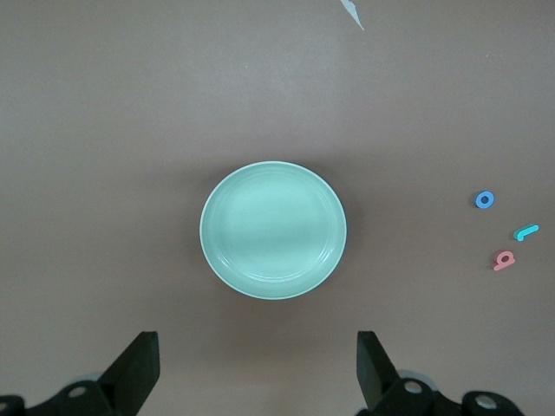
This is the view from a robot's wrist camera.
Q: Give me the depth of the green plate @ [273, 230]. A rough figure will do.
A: 47 centimetres.
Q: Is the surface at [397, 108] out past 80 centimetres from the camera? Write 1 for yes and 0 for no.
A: 0
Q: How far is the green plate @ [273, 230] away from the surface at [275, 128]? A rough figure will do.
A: 14 centimetres.
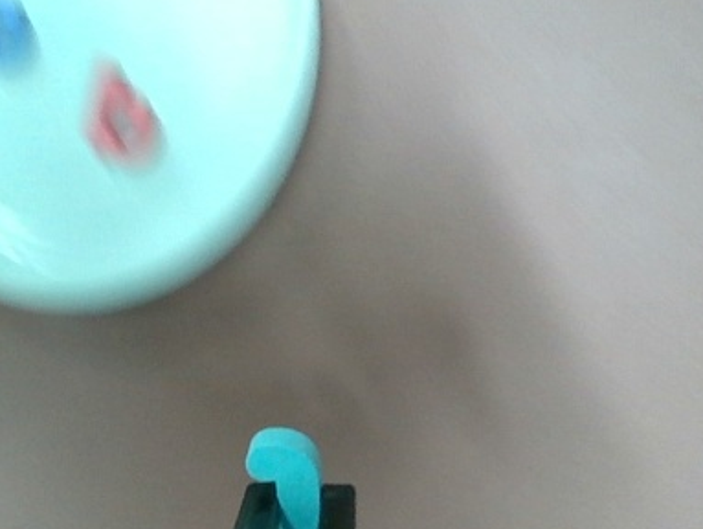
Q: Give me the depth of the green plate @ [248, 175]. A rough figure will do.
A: 25 centimetres.
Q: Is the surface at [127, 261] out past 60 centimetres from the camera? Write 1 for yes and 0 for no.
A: 0
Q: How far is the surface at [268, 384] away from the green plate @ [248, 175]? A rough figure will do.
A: 8 centimetres.
